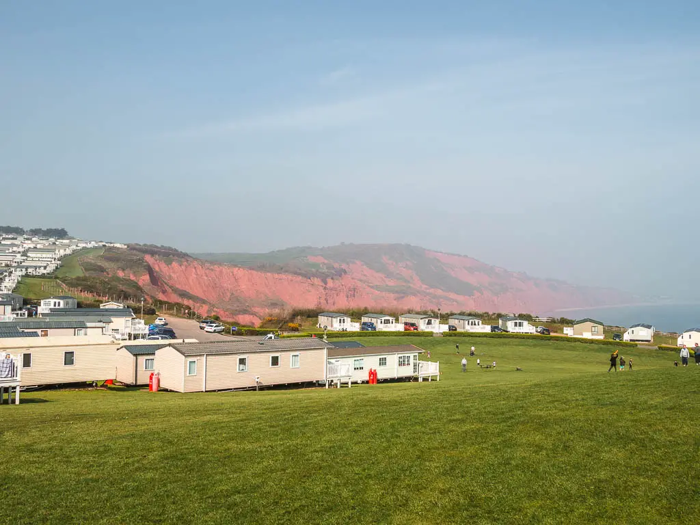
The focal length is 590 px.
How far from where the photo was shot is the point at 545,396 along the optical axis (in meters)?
20.9

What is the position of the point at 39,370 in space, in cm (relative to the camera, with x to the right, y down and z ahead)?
(-1589, 556, 3030)

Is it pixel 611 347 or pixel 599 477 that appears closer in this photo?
pixel 599 477

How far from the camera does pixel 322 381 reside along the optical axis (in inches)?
1410

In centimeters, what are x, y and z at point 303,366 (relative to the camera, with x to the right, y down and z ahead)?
(-280, 622, 3528)

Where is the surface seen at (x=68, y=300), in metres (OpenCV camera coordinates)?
(-35.23, 4.75, 74.00)

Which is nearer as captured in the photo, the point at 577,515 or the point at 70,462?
the point at 577,515

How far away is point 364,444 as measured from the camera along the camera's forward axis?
601 inches

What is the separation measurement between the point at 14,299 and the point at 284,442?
68.8m

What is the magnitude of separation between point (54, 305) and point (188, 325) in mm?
16306

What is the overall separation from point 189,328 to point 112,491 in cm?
6336

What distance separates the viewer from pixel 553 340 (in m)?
72.1

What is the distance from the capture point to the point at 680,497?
11.5m

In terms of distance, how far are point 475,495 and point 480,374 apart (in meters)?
30.0

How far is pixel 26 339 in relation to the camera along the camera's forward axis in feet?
103

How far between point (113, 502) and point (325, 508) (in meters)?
4.19

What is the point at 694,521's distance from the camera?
10547 millimetres

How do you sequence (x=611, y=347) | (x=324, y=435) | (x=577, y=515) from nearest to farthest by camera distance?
(x=577, y=515)
(x=324, y=435)
(x=611, y=347)

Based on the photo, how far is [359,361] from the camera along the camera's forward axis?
38.0 metres

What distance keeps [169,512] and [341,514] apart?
3261 mm

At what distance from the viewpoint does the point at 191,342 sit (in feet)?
117

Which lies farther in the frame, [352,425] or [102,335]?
[102,335]

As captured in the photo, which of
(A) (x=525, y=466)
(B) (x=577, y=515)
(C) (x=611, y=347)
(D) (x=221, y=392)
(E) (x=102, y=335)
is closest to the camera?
(B) (x=577, y=515)
